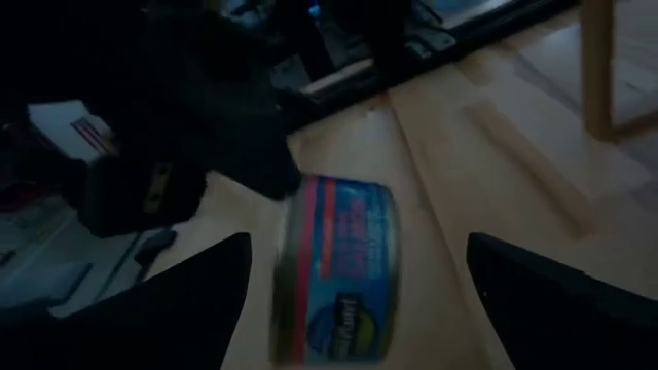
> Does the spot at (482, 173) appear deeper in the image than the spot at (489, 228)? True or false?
True.
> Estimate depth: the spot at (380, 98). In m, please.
0.467
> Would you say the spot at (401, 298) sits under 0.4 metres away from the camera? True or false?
True.
